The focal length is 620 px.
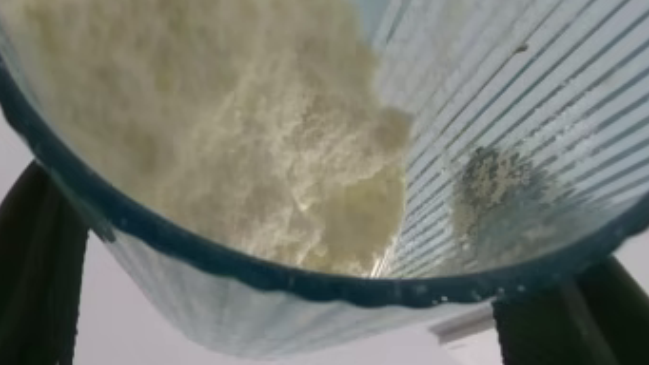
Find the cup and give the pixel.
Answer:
(577, 57)

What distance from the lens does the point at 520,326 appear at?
105 mm

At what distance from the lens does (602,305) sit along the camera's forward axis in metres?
0.095

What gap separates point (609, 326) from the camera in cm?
9.2

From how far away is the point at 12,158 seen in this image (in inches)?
20.09

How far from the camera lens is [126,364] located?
60.3cm
